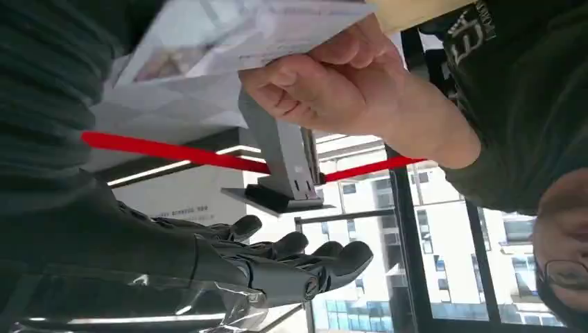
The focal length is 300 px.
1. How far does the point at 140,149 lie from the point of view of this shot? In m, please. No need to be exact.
0.8 m
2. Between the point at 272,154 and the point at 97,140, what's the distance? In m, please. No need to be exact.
0.6 m
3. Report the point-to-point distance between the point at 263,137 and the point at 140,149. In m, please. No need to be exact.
0.5 m
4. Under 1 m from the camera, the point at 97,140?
yes
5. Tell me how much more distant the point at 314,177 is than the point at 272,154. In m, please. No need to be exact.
0.3 m
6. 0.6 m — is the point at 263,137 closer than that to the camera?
no
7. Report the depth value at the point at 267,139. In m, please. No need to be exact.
1.2 m
